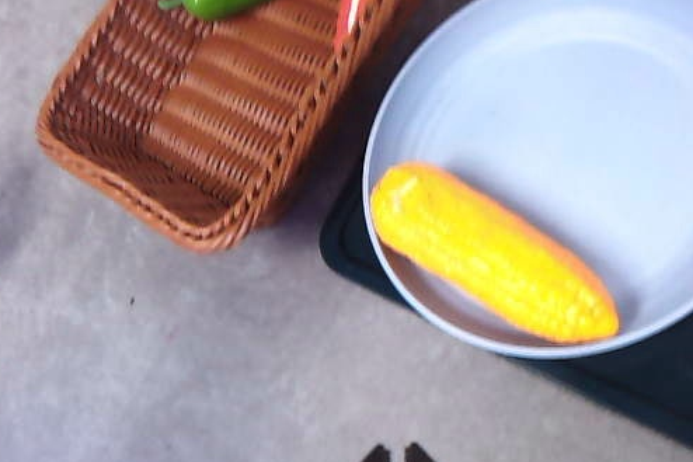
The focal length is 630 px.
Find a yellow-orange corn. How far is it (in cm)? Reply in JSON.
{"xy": [491, 250], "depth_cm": 29.1}
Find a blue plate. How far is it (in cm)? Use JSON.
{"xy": [606, 104], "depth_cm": 33.0}
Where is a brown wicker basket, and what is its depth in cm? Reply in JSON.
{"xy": [199, 115], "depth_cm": 42.6}
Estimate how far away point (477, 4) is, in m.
0.35
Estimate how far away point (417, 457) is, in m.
0.11
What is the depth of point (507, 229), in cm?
29.5
